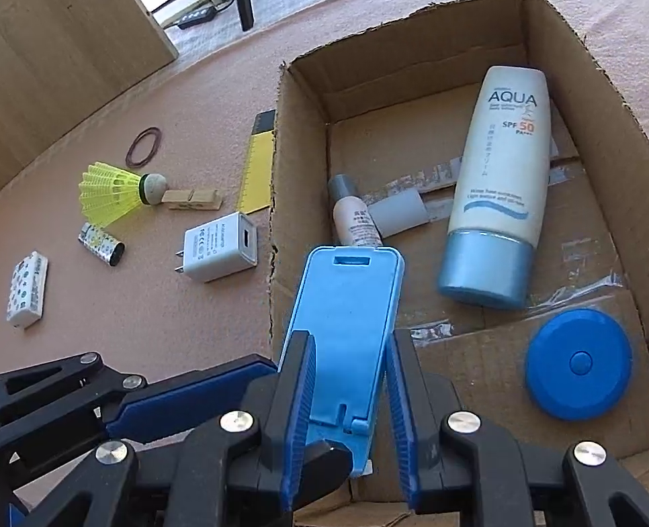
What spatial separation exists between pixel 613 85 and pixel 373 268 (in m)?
0.14

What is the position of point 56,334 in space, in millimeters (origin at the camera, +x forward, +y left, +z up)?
(351, 269, -75)

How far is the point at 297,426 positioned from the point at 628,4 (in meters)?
0.38

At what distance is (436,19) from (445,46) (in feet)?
0.07

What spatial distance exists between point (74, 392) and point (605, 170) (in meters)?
0.25

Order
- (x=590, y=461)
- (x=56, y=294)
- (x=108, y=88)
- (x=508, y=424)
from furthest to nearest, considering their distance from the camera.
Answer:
(x=108, y=88) > (x=56, y=294) > (x=508, y=424) > (x=590, y=461)

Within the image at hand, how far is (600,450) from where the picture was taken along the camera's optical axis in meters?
0.06

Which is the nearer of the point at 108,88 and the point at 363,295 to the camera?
the point at 363,295

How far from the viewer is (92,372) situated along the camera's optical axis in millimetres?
132

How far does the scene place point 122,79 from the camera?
0.48m

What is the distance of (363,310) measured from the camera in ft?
0.44

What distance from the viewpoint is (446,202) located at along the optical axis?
227mm

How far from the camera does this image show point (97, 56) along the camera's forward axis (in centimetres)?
44.7

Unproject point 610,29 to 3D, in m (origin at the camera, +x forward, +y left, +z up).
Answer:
(0.221, -0.215, 0.175)

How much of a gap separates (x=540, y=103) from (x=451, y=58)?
0.07m

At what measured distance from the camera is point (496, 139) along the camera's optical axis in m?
0.19

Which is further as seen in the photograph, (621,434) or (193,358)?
(193,358)

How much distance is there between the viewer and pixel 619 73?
0.21 meters

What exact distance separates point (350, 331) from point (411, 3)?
32.4 centimetres

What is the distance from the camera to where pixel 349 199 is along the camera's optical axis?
232 millimetres

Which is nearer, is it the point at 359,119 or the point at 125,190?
the point at 359,119

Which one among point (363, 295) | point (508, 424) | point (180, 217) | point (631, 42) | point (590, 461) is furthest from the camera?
point (180, 217)

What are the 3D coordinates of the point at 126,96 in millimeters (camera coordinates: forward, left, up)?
(488, 274, 223)
